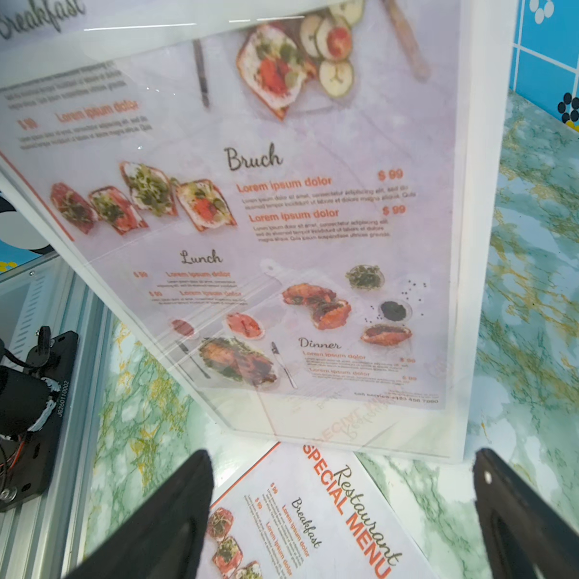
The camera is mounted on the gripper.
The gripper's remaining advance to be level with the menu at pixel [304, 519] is 10.0 centimeters.
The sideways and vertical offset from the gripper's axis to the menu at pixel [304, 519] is 2.7 centimeters left and 20.4 centimeters down.
